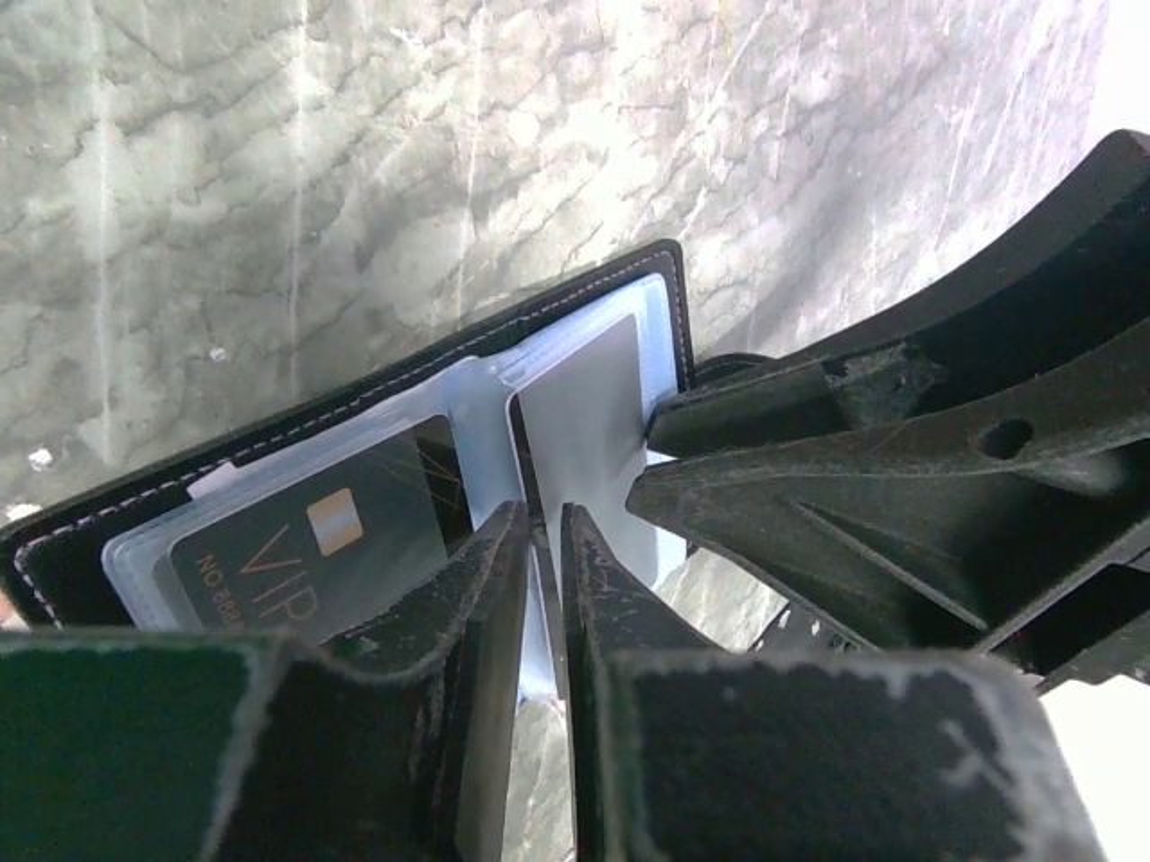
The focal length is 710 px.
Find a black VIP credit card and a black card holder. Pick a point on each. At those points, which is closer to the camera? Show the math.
Black VIP credit card: at (317, 557), depth ≈ 12.9 cm
Black card holder: at (54, 579), depth ≈ 10.3 cm
Compare the depths: 10.3 < 12.9
Closer to the camera: black card holder
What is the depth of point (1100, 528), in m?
0.124
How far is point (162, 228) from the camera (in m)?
0.104
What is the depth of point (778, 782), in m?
0.033
